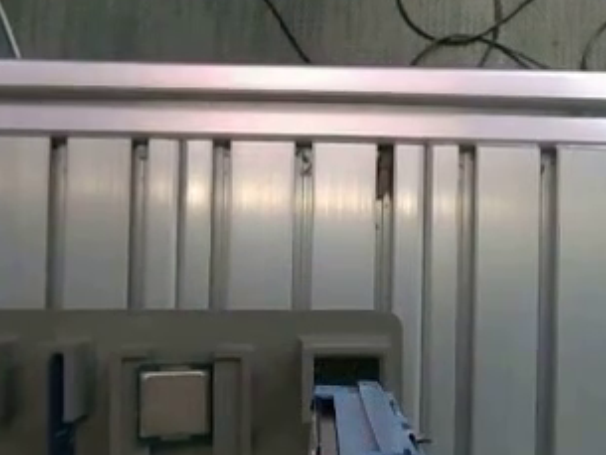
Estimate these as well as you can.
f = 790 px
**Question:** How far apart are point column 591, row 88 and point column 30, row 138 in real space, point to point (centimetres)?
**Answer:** about 27.5 cm

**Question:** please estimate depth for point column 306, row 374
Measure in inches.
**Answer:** about 13.4 in

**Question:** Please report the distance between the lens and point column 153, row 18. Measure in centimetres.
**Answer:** about 126.0 cm

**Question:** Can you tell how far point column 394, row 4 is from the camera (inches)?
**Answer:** about 49.4 in

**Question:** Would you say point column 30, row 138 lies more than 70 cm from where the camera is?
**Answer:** no

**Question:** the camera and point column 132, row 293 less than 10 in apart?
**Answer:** no

